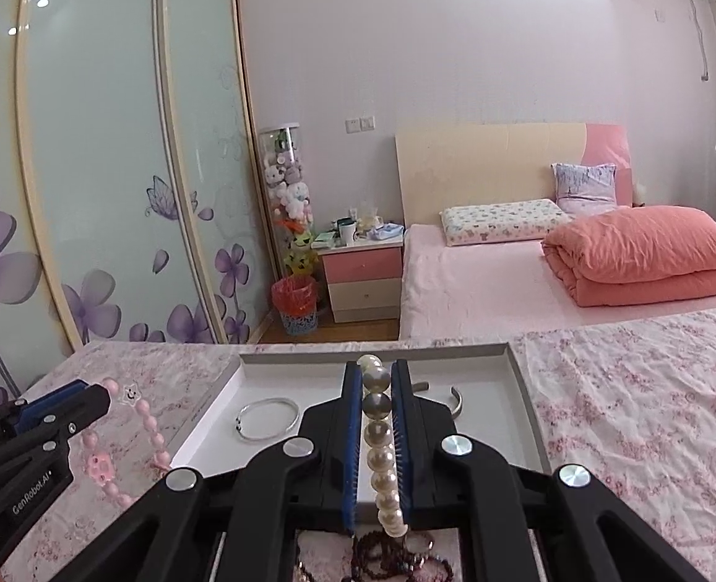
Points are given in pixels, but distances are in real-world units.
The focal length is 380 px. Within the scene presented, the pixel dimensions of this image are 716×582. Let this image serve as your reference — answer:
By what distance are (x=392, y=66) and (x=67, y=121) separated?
1.775m

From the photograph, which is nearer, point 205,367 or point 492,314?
point 205,367

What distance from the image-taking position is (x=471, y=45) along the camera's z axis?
1.848 m

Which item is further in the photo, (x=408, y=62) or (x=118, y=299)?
(x=408, y=62)

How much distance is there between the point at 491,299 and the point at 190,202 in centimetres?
133.2

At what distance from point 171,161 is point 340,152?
3.510ft

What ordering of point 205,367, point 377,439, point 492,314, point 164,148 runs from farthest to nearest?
point 164,148, point 492,314, point 205,367, point 377,439

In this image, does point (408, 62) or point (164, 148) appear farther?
point (408, 62)

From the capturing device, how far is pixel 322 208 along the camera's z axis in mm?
2360

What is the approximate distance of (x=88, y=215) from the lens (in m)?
1.021

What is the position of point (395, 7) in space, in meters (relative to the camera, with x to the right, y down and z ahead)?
(0.205, -1.694, 1.824)

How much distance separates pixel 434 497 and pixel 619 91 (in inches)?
106.18

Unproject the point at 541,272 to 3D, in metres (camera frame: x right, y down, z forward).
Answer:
(0.719, -0.068, 1.381)

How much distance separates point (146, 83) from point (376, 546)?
5.642 feet

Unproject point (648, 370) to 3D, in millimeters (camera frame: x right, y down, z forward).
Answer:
(325, 94, 332)

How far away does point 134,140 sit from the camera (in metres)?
1.231

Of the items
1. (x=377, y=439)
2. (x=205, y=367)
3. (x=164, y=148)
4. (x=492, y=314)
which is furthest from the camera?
(x=164, y=148)

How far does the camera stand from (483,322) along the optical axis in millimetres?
1118

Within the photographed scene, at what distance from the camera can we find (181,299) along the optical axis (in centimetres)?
154.2

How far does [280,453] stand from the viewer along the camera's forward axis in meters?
0.077

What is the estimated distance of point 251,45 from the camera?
6.625 feet

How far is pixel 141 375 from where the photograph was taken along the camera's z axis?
50.3cm

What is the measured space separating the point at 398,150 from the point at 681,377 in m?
2.027
